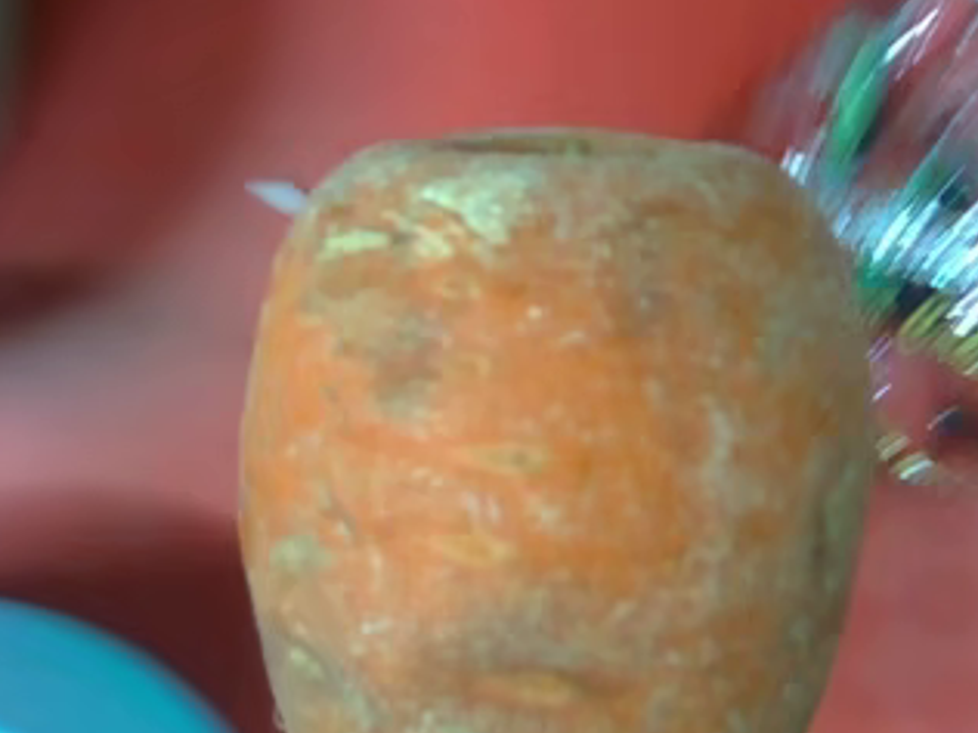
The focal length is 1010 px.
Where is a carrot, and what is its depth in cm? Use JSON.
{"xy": [558, 440], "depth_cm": 5.8}
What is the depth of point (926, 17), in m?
0.13
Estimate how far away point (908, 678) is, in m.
0.17
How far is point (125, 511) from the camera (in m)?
0.16
